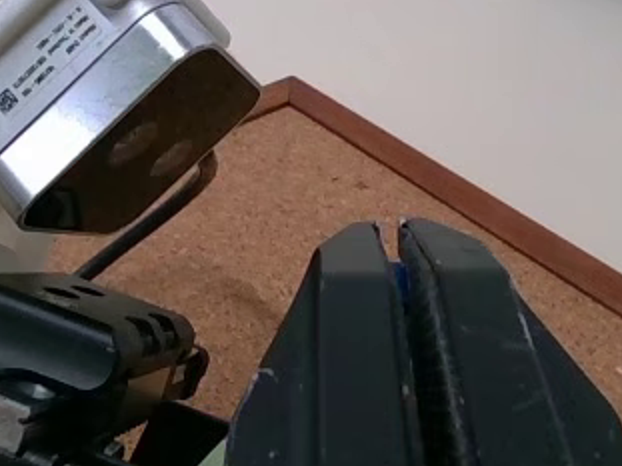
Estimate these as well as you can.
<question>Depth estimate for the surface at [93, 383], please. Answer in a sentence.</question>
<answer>The surface at [93, 383] appears at a camera distance of 11 cm.</answer>
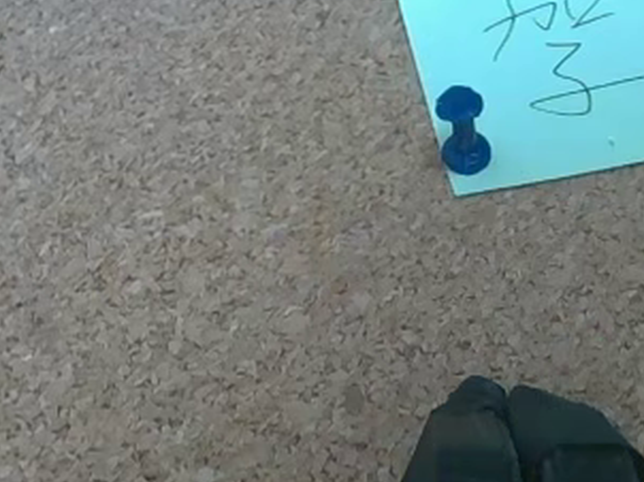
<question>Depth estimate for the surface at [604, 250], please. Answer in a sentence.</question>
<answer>The surface at [604, 250] appears at a camera distance of 12 cm.</answer>
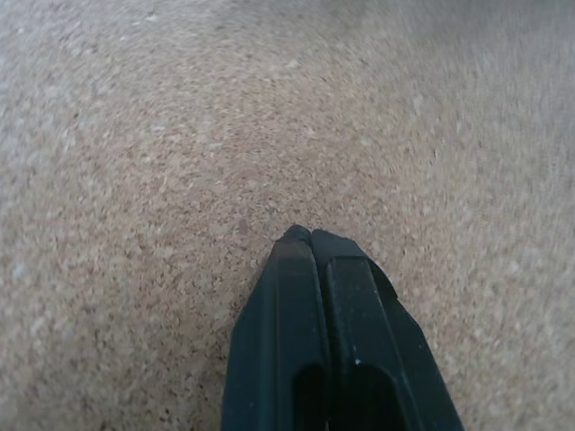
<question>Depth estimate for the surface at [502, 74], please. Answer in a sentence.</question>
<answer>The surface at [502, 74] appears at a camera distance of 17 cm.</answer>
